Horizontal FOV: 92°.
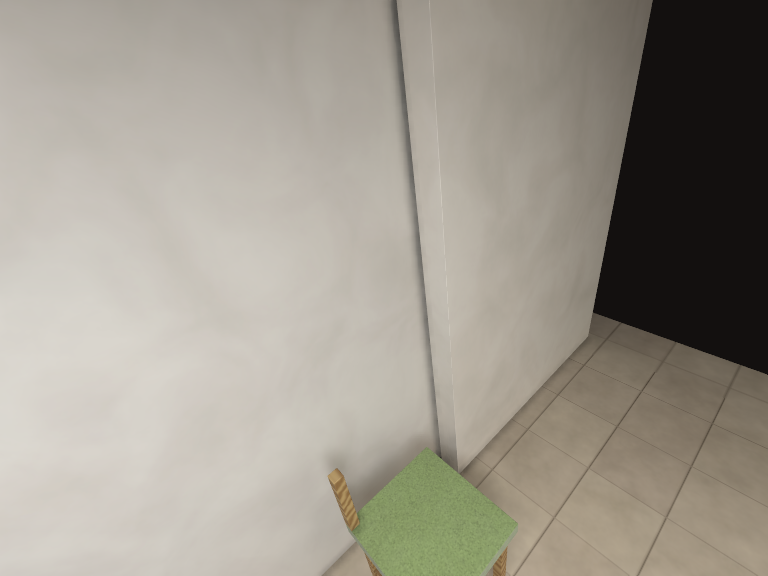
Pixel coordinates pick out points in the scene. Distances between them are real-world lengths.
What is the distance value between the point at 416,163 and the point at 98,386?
1059mm

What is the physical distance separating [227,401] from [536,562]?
154.3cm

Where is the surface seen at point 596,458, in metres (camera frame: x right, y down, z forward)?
(1.143, 0.917, 2.003)

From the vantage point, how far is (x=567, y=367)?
2.561m

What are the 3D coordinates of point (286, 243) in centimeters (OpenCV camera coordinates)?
(-27.5, -12.6, 105.2)

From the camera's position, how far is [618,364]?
2520 millimetres

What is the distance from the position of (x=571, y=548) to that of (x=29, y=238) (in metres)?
2.198

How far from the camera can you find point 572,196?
6.027 feet

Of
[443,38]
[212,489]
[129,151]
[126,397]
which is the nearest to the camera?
[129,151]

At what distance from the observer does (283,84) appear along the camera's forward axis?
90.7 centimetres

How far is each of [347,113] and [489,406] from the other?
5.339 feet

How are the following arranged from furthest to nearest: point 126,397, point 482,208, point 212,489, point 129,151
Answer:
1. point 482,208
2. point 212,489
3. point 126,397
4. point 129,151

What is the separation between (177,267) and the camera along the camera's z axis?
884 mm

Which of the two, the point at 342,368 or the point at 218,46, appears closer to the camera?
the point at 218,46

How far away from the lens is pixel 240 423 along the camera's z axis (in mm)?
1149

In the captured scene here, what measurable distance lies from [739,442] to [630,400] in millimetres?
500

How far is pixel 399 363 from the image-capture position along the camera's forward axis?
1.585m

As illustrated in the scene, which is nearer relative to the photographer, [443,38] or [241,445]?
[443,38]

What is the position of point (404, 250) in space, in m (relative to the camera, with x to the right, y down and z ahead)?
(0.076, -0.139, 1.379)

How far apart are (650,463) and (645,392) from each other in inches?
19.98

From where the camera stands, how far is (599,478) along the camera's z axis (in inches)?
75.34

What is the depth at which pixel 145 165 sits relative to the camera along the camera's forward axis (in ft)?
2.555

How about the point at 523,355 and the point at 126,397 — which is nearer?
the point at 126,397
